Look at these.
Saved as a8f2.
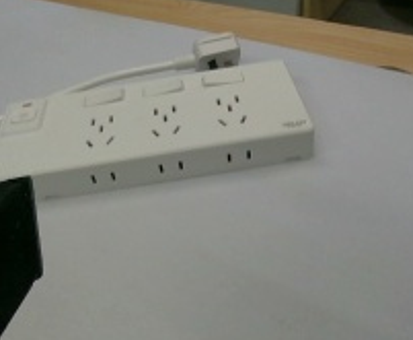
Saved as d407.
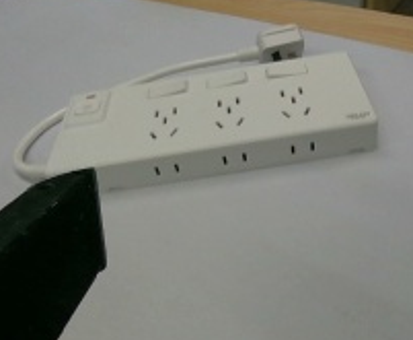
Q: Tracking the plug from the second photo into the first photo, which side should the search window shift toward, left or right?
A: left
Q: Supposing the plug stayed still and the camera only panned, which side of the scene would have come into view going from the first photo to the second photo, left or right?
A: left
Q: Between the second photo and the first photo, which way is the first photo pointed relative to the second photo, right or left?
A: right
